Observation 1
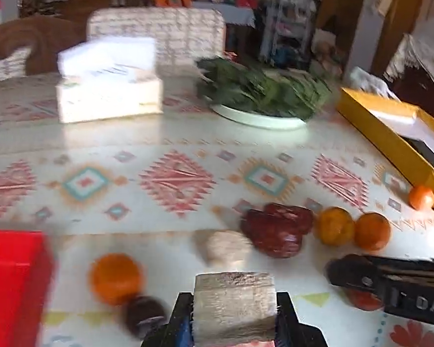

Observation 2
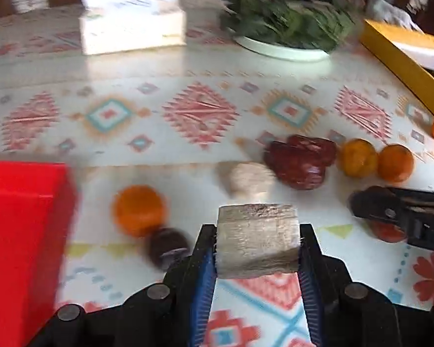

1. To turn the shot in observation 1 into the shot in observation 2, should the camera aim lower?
yes
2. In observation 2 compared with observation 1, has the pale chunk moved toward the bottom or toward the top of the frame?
toward the top
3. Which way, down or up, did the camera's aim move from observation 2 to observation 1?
up
